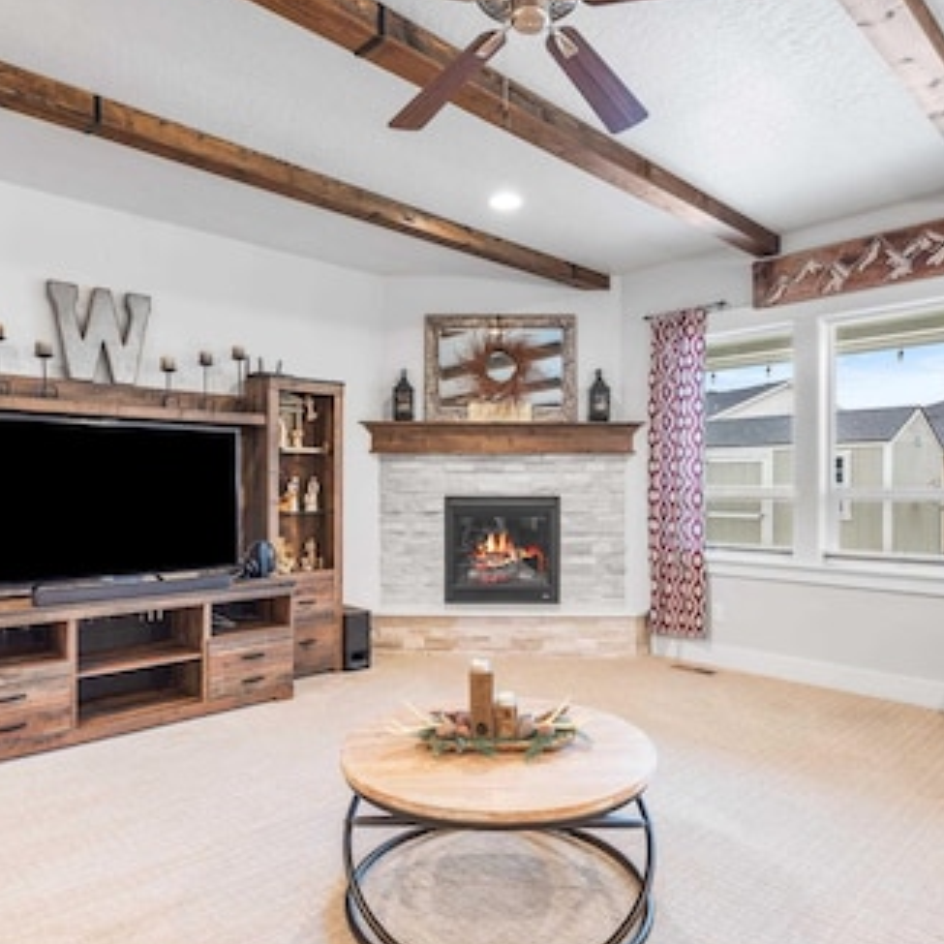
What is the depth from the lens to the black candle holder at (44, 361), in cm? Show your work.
Edges: (43, 341), (47, 397)
Real size across the view ≈ 28.4 cm
Size in pixels = √((47 − 43)² + (397 − 341)²) = 56 px
Focal length ≈ 770 px
Distance = focal length × real size ÷ size in pixels = 770 × 28.4 ÷ 56 = 390.5 cm
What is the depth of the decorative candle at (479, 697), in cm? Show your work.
Edges: (481, 658), (481, 735)
Real size across the view ≈ 22.3 cm
Size in pixels = 735 − 658 = 77 px
Distance = focal length × real size ÷ size in pixels = 770 × 22.3 ÷ 77 = 223.0 cm
